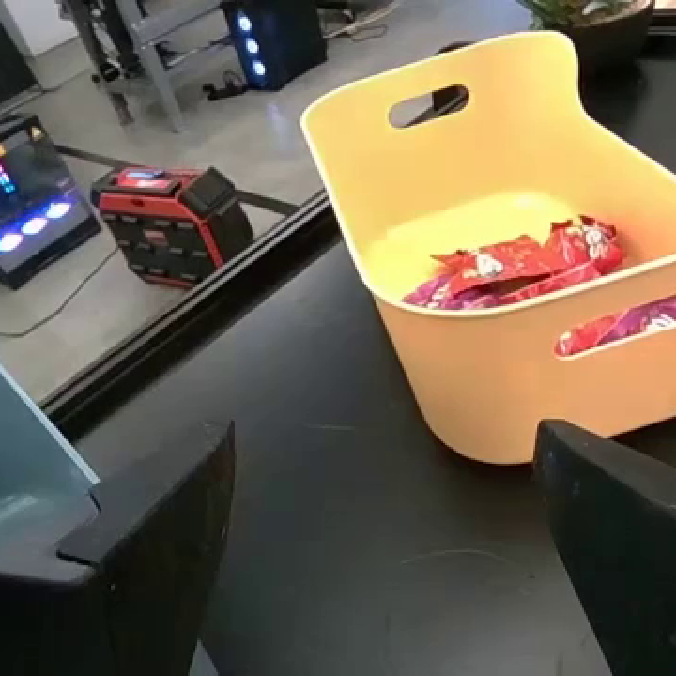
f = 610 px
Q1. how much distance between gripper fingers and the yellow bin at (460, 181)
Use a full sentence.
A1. The gap between the jaw tips and the yellow bin at (460, 181) is about 39.2 cm.

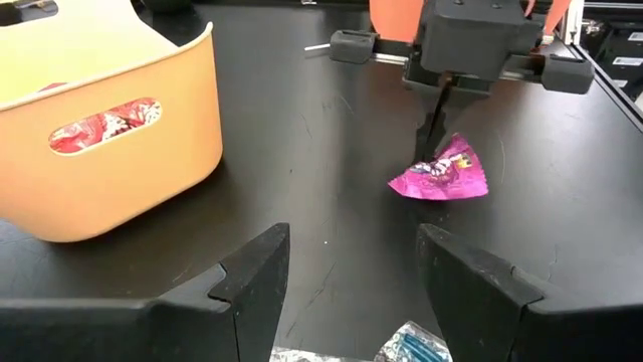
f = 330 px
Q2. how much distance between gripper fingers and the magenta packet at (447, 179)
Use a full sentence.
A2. The gap between the jaw tips and the magenta packet at (447, 179) is about 18.0 cm.

